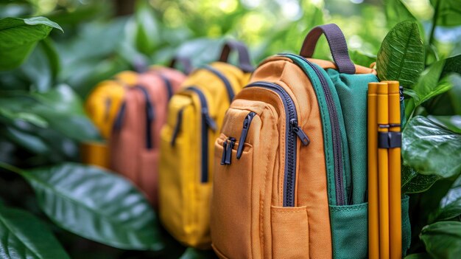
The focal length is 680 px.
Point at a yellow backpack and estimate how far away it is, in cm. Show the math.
Pixel: (196, 144)
Edge pixels: (174, 236), (227, 43)
Size in pixels = sqrt((227 - 174)**2 + (236 - 43)**2) = 200 px
Actual size ~ 24.7 cm
Distance from the camera = focal length * actual size / size in pixels = 680 * 24.7 / 200 = 84.0 cm
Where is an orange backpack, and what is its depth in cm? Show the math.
Pixel: (143, 127)
Edge pixels: (131, 180), (159, 66)
Size in pixels = sqrt((159 - 131)**2 + (180 - 66)**2) = 117 px
Actual size ~ 16.7 cm
Distance from the camera = focal length * actual size / size in pixels = 680 * 16.7 / 117 = 97.1 cm
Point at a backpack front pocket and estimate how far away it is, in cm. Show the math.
Pixel: (179, 171)
Edge pixels: (177, 239), (180, 96)
Size in pixels = sqrt((180 - 177)**2 + (239 - 96)**2) = 143 px
Actual size ~ 17.7 cm
Distance from the camera = focal length * actual size / size in pixels = 680 * 17.7 / 143 = 84.2 cm
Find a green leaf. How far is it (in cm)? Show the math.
Pixel: (401, 54)
Edge pixels: (396, 80), (407, 21)
Size in pixels = sqrt((407 - 396)**2 + (80 - 21)**2) = 60 px
Actual size ~ 5.8 cm
Distance from the camera = focal length * actual size / size in pixels = 680 * 5.8 / 60 = 65.7 cm
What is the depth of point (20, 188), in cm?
107.8
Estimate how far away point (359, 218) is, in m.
0.658
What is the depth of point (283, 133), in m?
0.663
